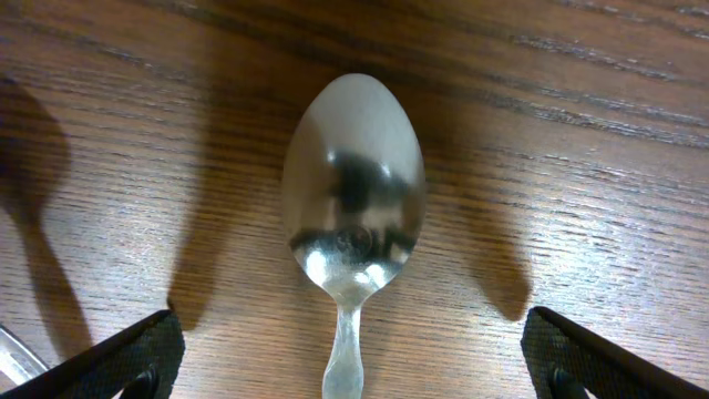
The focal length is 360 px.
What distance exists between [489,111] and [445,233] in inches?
1.16

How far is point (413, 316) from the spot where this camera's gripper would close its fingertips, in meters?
0.017

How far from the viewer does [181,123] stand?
7.1 cm

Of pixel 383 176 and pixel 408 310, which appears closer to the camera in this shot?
pixel 383 176

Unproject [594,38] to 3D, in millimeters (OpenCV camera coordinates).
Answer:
(44, -30, 65)

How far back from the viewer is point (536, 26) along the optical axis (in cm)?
6.4

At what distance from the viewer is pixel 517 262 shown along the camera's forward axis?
9.0cm

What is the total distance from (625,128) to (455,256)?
0.045 m

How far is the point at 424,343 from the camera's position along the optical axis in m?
0.103

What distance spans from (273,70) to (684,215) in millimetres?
98

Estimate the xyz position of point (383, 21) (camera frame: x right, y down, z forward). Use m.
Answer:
(0.005, -0.032, 0.063)

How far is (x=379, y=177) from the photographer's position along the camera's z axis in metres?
0.066

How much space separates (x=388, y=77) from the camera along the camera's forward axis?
0.223 ft

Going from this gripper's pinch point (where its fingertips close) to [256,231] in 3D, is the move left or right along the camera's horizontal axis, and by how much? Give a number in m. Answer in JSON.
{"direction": "left", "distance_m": 0.022}

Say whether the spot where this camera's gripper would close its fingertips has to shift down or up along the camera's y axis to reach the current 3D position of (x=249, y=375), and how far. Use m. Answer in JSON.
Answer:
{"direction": "down", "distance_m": 0.020}

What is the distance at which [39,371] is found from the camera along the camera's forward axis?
94mm

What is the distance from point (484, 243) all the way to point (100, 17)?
90 mm

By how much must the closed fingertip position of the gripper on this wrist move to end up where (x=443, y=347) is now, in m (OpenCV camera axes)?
(0.027, 0.009, 0.009)

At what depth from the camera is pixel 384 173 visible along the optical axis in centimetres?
6.6

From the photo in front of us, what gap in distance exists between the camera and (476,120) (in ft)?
0.237

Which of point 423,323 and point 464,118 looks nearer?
point 464,118

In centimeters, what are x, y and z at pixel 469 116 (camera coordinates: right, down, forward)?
(2.3, -1.7, 7.2)

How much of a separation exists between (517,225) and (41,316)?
12.6 centimetres

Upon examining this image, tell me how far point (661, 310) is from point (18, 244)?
0.549ft
